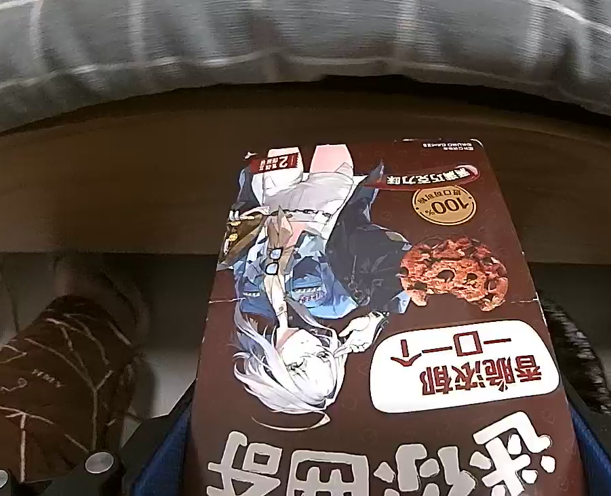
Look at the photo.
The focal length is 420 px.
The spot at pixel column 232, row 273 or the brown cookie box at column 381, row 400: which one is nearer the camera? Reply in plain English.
From the camera's viewpoint, the closer of the spot at pixel column 232, row 273 and the brown cookie box at column 381, row 400 is the brown cookie box at column 381, row 400.
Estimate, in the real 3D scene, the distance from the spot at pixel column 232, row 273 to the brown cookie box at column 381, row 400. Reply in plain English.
The straight-line distance between the spot at pixel column 232, row 273 and the brown cookie box at column 381, row 400 is 5.5 cm.
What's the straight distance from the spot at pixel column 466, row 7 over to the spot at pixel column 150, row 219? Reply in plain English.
The real-world distance between the spot at pixel column 466, row 7 and the spot at pixel column 150, row 219 is approximately 24.3 cm.
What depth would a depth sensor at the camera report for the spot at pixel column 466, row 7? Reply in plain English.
The distance between the lens and the spot at pixel column 466, row 7 is 11.5 cm.
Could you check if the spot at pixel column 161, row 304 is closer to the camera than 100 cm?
yes
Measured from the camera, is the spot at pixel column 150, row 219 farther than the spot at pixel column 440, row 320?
yes
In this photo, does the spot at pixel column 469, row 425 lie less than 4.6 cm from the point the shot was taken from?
no
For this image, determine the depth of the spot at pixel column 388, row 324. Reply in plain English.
In this image, the depth of the spot at pixel column 388, row 324 is roughly 9.7 cm.
